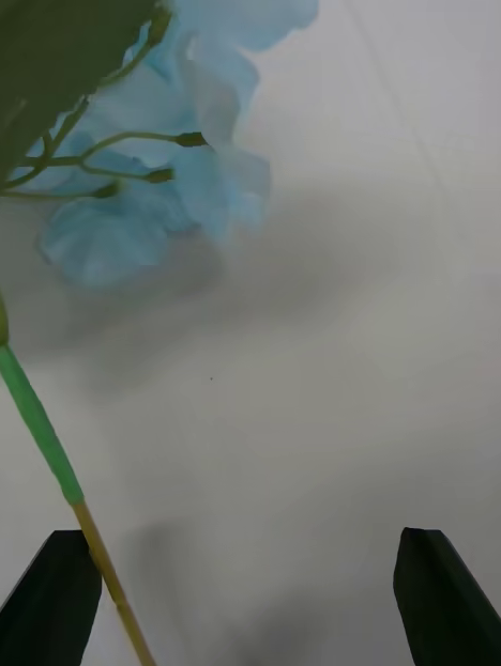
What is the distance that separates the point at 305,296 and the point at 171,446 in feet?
0.225

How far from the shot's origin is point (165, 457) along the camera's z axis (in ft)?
0.442

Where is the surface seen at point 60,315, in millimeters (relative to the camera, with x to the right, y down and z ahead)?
(-62, -6, 138)

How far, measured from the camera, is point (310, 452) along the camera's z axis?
0.462ft

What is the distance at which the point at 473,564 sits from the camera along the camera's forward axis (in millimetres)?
142

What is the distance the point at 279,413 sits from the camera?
0.465 feet

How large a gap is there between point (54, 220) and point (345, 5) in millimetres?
149

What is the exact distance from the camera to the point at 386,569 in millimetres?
138

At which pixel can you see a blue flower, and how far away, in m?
(177, 195), 0.146 m

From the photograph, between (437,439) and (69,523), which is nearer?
(69,523)

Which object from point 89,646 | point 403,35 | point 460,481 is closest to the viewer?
point 89,646

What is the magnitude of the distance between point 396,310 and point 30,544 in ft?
0.469

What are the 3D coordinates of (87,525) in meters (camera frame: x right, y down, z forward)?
(-0.050, 0.059, 0.127)

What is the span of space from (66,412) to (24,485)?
25mm

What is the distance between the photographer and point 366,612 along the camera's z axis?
135 mm

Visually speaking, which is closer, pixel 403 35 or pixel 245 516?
pixel 245 516

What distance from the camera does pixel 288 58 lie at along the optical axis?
0.166 m

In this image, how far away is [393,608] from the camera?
0.136 metres
